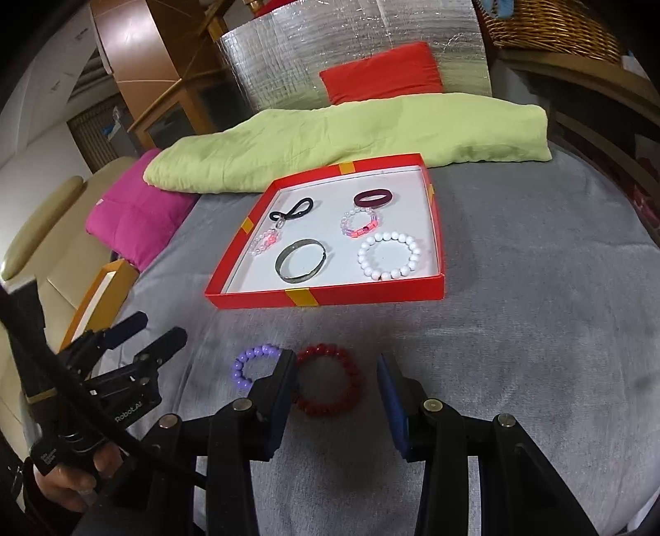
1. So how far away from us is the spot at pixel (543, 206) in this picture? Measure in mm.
239
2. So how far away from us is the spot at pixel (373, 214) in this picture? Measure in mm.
302
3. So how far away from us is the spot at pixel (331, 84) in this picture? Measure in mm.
699
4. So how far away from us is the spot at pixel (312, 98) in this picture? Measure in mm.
798
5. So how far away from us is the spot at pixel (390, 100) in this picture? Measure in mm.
400
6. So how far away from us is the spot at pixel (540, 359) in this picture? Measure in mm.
143
